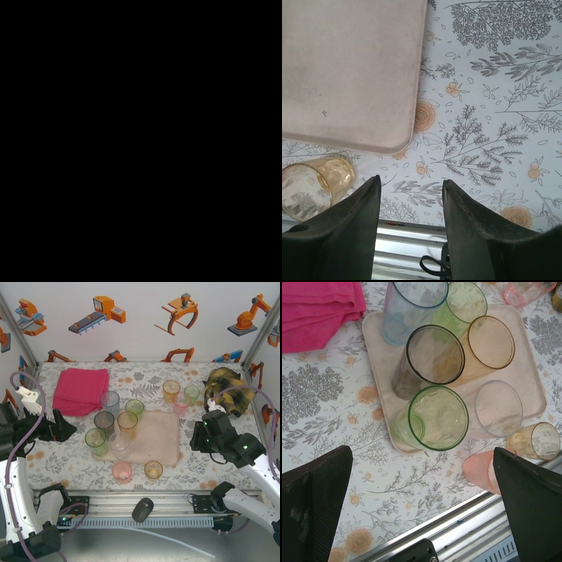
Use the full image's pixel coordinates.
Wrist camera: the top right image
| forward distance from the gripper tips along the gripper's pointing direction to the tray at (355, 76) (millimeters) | 198 |
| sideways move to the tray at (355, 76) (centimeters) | 7.5 left |
